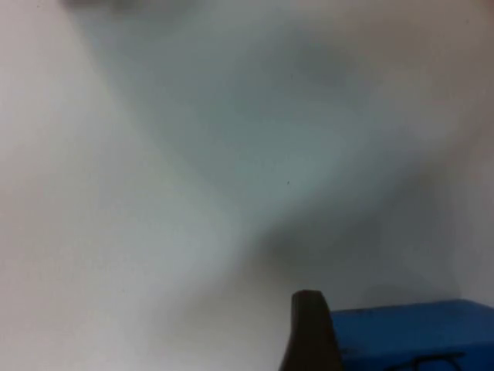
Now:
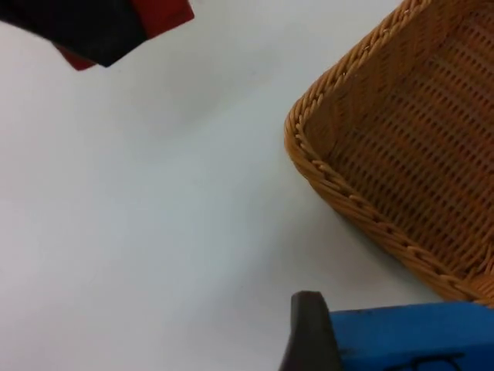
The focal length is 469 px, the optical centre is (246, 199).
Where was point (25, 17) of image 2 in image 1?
moved
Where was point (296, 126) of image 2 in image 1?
out of view
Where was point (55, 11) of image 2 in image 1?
moved
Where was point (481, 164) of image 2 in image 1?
out of view
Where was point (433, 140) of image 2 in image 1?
out of view
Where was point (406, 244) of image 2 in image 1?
out of view
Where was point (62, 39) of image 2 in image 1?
moved
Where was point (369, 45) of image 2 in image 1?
out of view
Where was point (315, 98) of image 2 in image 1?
out of view
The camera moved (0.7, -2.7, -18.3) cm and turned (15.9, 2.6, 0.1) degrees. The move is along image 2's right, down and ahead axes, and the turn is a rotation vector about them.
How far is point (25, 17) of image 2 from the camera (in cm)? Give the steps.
In image 1: it moved, so can't triangulate
Depth ≈ 14.1 cm
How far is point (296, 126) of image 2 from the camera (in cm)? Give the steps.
In image 1: out of view, so can't triangulate
Depth ≈ 29.7 cm
